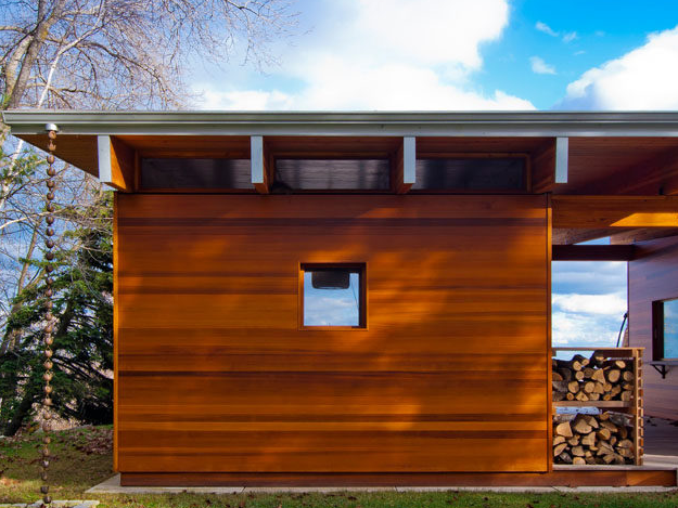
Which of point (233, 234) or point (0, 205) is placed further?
point (0, 205)

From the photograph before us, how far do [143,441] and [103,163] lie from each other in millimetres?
2480

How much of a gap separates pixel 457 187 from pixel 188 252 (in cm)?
256

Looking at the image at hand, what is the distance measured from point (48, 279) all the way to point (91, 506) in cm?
184

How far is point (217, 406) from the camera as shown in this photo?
5.95 m

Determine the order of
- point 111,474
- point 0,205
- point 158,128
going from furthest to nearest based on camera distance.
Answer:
1. point 0,205
2. point 111,474
3. point 158,128

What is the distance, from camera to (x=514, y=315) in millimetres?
6079

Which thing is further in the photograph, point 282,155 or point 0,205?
point 0,205

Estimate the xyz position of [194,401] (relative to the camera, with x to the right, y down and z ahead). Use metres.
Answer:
(-1.29, 1.32, 5.96)

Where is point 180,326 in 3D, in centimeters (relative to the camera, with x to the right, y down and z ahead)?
(-143, 66, 601)

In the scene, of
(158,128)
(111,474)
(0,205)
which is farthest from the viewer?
(0,205)

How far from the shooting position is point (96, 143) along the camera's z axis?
5.94 metres

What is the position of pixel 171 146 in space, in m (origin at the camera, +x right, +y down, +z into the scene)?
(-1.52, -0.98, 6.08)

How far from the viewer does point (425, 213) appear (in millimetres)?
6129

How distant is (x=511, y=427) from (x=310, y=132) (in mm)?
3162

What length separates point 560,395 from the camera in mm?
6223

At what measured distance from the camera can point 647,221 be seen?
6505mm

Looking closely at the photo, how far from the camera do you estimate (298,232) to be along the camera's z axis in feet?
20.0

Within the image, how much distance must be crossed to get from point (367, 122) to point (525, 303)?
219 cm

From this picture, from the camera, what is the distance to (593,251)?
36.4ft

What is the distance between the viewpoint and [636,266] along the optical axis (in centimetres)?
1184

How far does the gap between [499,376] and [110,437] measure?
20.4 ft
